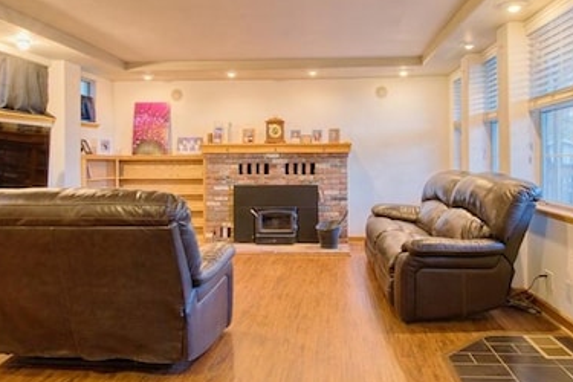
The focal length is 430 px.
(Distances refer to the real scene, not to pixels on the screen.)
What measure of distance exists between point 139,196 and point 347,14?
249 centimetres

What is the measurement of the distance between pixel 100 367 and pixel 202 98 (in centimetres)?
450

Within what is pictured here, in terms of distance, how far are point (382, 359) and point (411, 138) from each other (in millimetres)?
4160

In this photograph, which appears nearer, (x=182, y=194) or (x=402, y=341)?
(x=402, y=341)

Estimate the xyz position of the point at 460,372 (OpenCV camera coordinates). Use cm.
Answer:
(99, 102, 248)

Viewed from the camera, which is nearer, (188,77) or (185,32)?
(185,32)

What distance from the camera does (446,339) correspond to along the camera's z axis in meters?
2.92

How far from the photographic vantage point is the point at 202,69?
18.5 ft

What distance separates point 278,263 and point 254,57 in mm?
2557

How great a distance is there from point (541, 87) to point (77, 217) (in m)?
3.51

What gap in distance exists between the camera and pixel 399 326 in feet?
10.4

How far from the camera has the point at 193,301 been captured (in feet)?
8.06

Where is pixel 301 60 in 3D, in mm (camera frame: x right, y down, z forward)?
(199, -1678, 5394)

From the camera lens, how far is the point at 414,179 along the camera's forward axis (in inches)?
246

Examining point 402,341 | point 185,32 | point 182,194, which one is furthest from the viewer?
point 182,194

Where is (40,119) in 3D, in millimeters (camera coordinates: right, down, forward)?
(-2714, -798, 4811)

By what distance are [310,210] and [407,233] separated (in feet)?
7.33

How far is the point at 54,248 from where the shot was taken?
90.7 inches

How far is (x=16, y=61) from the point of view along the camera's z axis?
175 inches

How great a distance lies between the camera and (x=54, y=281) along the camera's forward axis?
238 centimetres

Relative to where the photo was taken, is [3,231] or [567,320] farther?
[567,320]

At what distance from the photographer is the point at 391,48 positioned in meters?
4.90

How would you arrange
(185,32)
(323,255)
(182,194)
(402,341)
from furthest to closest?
(182,194) → (323,255) → (185,32) → (402,341)
